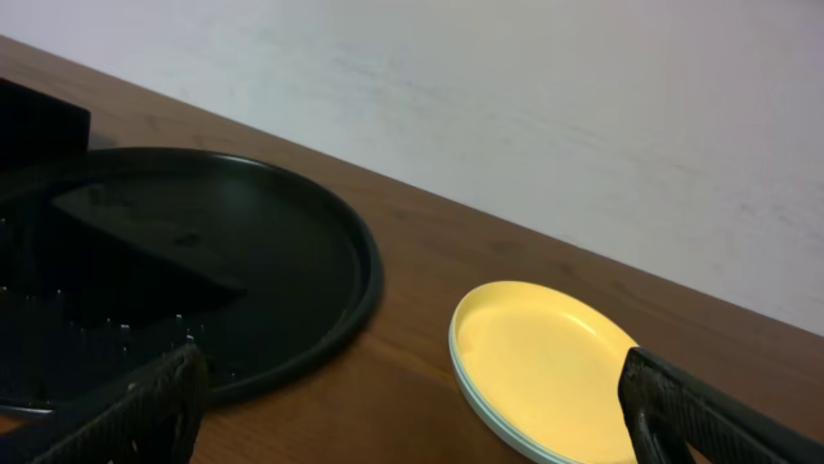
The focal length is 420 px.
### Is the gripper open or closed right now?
The gripper is open, with its two fingers spread well apart.

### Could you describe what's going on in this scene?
A brown surface holds a large round black tray on the left and a smaller yellow, plate-like round object on the right. A plain pale wall is behind them, and two dark gripper fingers show at the lower edges. A dark blocky shape is also partly visible at the far left.

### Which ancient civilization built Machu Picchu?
Machu Picchu was built by the Inca.

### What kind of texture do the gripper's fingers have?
Fine ridges or grooves

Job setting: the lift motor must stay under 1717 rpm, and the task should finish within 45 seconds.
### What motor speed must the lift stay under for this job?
The lift motor must stay under 1717 rpm.

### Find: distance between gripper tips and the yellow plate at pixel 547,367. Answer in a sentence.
The distance from the fingertips to the yellow plate at pixel 547,367 is 305 mm.

